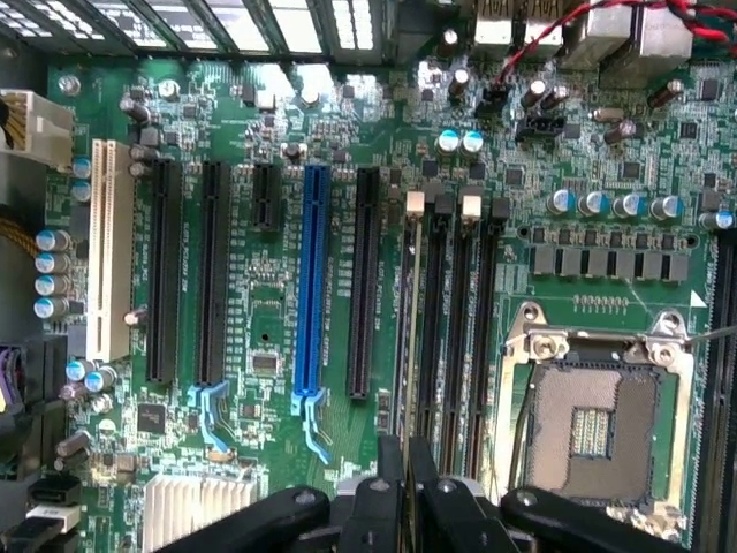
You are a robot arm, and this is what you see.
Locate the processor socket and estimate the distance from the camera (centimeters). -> (599, 421), 18 cm
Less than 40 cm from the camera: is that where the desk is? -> desk not visible
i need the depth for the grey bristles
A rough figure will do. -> grey bristles not found
